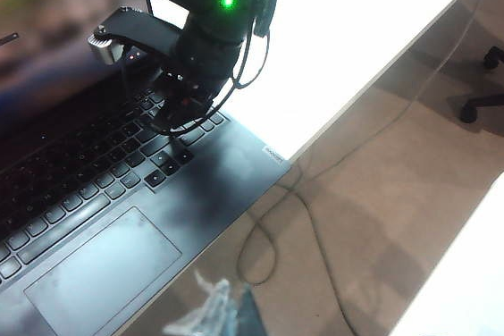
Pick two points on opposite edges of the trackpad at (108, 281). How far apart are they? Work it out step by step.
Actual size ≈ 7.2 cm
Endpoints: (78, 248), (127, 303)
Size in the image = √((127 − 78)² + (303 − 248)²) = 74 px
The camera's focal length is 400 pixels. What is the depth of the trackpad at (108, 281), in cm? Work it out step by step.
Distance from the camera = focal length × actual size / size in the image = 400 × 7.2 / 74 = 38.9 cm
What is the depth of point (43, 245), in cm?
38.8
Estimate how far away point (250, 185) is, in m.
0.46
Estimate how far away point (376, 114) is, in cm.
158.4
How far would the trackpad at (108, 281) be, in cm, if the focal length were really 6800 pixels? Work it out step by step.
Distance from the camera = focal length × actual size / size in the image = 6800 × 7.2 / 74 = 661.6 cm
